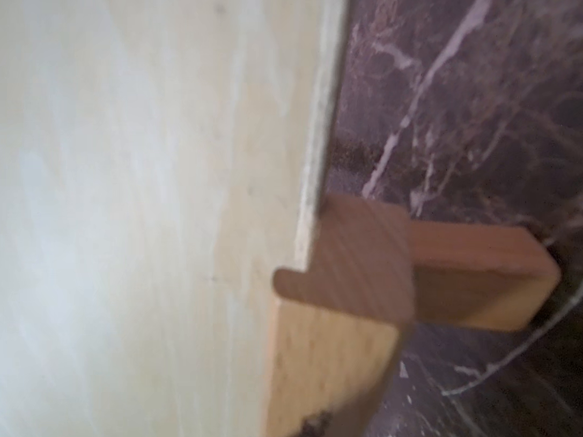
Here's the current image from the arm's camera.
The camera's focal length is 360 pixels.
(1) Is pixel (403, 65) farther from the camera than pixel (462, 183)? Answer yes or no.
Solution: yes
(2) Quick sanity check: pixel (228, 280) more than 140 mm out from the camera? Answer yes or no.
Solution: no
(3) Where along the depth axis is pixel (457, 90), counting from the camera (millimetres)? Tell me briefly.
Solution: Roughly 99 mm from the viewpoint.
(4) Determine whether pixel (499, 342) is positioned at a distance of less than 200 mm from the camera. Answer yes or no.
Solution: yes
(5) Estimate the distance from the camera to pixel (57, 117). Give it in millimetres. Tell me briefly.
Solution: Maybe 59 mm.
(6) Range to pixel (554, 254) (millimetres)? Tell me briefly.
Solution: Roughly 74 mm.
(7) Pixel (57, 117) is how far from pixel (499, 342) (millimetres)? Tell me briefly.
Solution: Approximately 106 mm.
(8) How much distance lies between pixel (403, 65) and pixel (228, 280), point to point (millimetres)? Tell me briefly.
Solution: roughly 95 mm
